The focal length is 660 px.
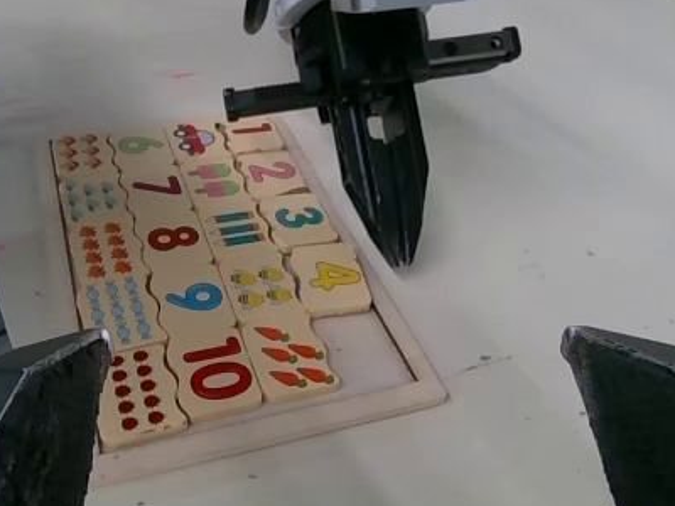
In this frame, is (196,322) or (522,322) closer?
(196,322)

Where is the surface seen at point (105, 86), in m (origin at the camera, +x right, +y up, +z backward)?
(-0.132, 0.094, -0.369)

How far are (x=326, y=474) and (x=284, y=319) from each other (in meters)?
0.065

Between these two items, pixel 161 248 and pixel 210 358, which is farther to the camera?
pixel 161 248

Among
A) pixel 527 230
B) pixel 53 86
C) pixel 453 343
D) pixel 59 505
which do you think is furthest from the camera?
pixel 53 86

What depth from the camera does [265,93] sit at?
279 millimetres

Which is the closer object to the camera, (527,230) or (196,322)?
(196,322)

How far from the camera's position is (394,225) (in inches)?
10.82

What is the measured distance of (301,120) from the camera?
1.191 ft

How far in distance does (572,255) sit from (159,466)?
20.4 cm

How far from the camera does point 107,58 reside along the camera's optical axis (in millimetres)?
393

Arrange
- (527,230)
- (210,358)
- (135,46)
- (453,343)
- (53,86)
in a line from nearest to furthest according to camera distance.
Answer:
(210,358) < (453,343) < (527,230) < (53,86) < (135,46)

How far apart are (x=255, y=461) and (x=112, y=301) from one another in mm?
86

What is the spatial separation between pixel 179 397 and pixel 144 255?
2.86 inches

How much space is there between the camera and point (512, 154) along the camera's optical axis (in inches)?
14.26

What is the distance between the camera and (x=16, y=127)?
330 millimetres

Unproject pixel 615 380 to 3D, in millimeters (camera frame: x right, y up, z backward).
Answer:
(37, -17, -90)

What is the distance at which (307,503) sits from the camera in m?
0.197

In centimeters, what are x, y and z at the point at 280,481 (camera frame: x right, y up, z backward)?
(-1.8, -7.2, -20.1)

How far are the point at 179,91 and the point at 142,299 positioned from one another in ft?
0.551

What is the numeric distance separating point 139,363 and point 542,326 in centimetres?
15.8

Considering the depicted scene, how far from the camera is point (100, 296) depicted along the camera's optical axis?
0.245 m

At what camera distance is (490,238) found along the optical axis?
1.002 ft
